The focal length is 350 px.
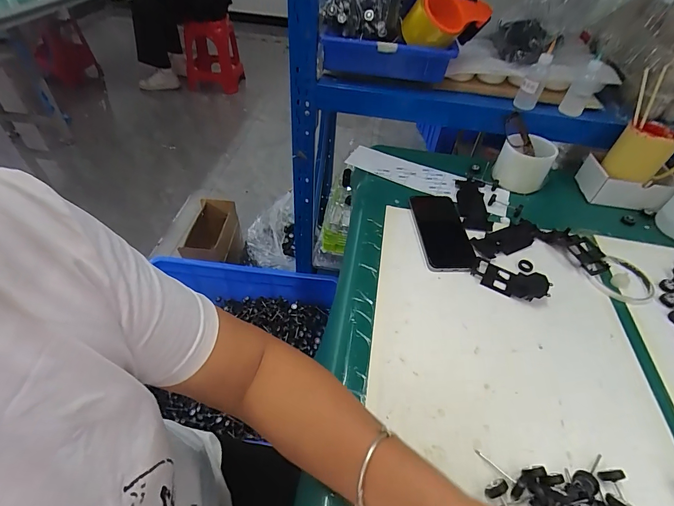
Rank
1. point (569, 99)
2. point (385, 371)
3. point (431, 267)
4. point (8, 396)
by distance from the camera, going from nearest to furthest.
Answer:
point (8, 396)
point (385, 371)
point (431, 267)
point (569, 99)

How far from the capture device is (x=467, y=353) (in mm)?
414

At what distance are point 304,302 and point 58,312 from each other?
0.94 metres

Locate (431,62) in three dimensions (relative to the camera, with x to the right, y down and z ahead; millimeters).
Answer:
(170, -341, 631)

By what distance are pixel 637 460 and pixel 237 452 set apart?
48.3cm

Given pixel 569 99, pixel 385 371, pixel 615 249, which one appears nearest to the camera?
pixel 385 371

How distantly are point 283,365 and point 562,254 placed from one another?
456 mm

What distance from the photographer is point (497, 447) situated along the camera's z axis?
34.5 centimetres

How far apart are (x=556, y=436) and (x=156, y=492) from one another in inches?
14.29

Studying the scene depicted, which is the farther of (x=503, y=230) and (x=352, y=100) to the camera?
(x=352, y=100)

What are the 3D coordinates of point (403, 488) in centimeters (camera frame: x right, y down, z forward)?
(4.8, 16.8, 25.3)

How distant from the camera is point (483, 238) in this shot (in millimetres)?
551

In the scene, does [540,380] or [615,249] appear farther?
[615,249]

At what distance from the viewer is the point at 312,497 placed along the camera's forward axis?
31.0cm

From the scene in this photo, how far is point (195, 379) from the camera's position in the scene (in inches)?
10.82

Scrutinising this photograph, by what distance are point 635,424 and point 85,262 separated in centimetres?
51.4

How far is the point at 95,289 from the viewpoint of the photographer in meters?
0.20

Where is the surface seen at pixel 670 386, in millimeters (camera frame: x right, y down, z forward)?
(387, 154, 408)

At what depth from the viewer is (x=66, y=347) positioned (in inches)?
7.30

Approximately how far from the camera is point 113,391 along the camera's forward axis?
0.21m

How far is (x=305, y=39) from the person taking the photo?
0.66 m

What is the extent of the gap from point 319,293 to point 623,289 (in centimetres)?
74.2

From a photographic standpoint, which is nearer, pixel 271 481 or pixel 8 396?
pixel 8 396
